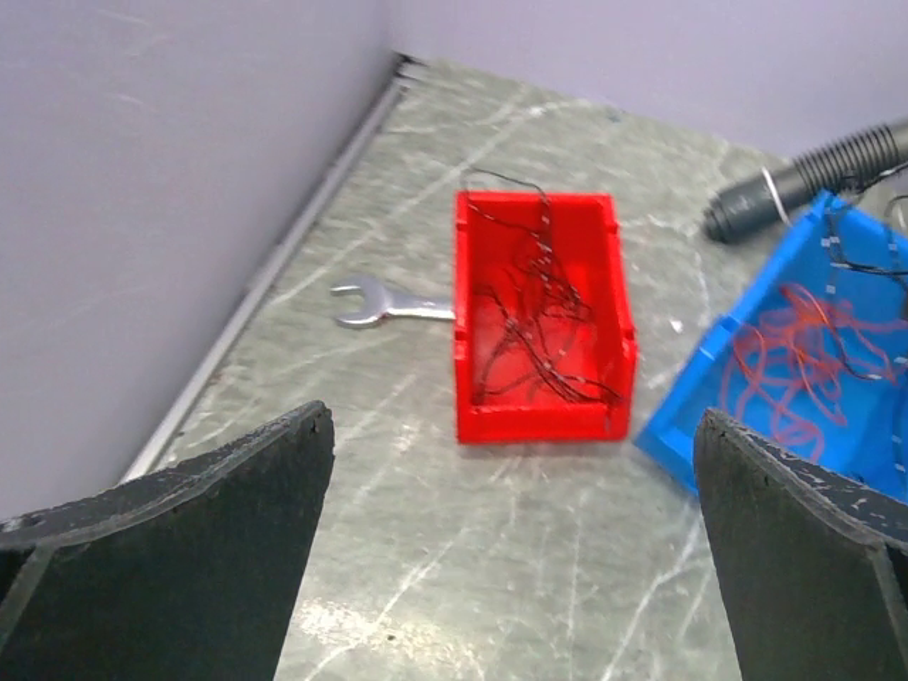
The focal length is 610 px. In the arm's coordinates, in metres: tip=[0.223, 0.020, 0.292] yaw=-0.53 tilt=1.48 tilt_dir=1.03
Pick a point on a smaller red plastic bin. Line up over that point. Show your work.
Smaller red plastic bin: at (521, 414)
Spot straight below the gripper: (462, 619)
Gap right in the picture: about 0.028 m
Gap up in the picture: about 0.124 m
Picture right, in the arm's axes = (cos(yaw), sin(yaw)) = (cos(-0.53), sin(-0.53)) = (0.863, -0.506)
Picture up, in the arm's axes = (-sin(yaw), cos(yaw)) = (0.506, 0.863)
Move = gap right * picture right + gap up * picture up = 0.028 * (0.863, -0.506) + 0.124 * (0.506, 0.863) = (0.087, 0.093) m
Goal = tip + move = (0.223, 0.020) + (0.087, 0.093) = (0.310, 0.113) m
Distance to move = sqrt(0.087^2 + 0.093^2) = 0.127 m
Lined up before moving (within 0.02 m)? 0.127 >= 0.02, so no
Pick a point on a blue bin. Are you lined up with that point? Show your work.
Blue bin: at (860, 453)
Spot straight below the gripper: (462, 619)
Gap right in the picture: about 0.295 m
Gap up in the picture: about 0.125 m
Picture right, in the arm's axes = (cos(yaw), sin(yaw)) = (cos(-0.53), sin(-0.53)) = (0.863, -0.506)
Picture up, in the arm's axes = (-sin(yaw), cos(yaw)) = (0.506, 0.863)
Move = gap right * picture right + gap up * picture up = 0.295 * (0.863, -0.506) + 0.125 * (0.506, 0.863) = (0.318, -0.041) m
Goal = tip + move = (0.223, 0.020) + (0.318, -0.041) = (0.541, -0.021) m
Distance to move = sqrt(0.318^2 + (-0.041)^2) = 0.321 m
Lined up (within 0.02 m)? 0.321 >= 0.02, so no
